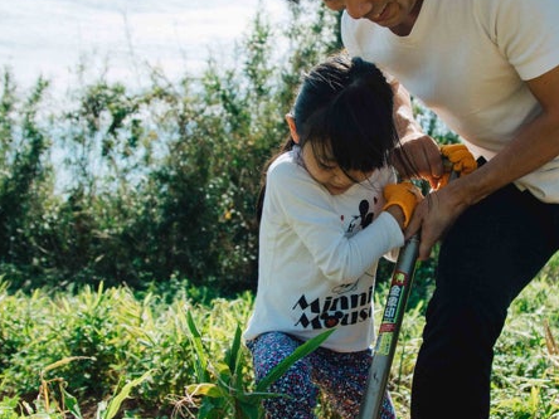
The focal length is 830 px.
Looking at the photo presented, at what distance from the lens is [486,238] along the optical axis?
6.78 feet

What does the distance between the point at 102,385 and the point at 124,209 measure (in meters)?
5.98

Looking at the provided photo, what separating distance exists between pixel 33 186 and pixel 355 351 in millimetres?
8856

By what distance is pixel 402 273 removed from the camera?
2116mm

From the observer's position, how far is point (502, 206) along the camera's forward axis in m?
2.13

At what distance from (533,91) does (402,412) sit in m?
1.54

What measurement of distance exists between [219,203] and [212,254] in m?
0.56

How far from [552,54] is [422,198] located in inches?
21.0

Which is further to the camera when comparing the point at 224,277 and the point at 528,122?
the point at 224,277

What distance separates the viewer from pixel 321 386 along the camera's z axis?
2.39m

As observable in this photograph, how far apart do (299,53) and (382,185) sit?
712cm

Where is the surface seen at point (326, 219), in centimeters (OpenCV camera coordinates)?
(12, 3, 214)

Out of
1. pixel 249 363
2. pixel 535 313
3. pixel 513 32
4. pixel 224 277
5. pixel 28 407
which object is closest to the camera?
pixel 513 32

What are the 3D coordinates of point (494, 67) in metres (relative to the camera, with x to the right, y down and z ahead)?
(0.55, -0.36, 2.09)

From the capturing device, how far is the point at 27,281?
30.4 feet

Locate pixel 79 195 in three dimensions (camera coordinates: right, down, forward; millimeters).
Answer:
(-2390, -167, 10193)

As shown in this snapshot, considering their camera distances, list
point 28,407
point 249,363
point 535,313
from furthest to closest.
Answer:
point 535,313 > point 249,363 > point 28,407

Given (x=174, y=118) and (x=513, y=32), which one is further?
(x=174, y=118)

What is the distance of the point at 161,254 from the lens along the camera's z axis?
9.23 m

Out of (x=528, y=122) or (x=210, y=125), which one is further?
(x=210, y=125)

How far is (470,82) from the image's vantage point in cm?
213

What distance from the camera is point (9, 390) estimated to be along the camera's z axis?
12.8 ft

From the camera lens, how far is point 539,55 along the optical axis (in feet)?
6.32
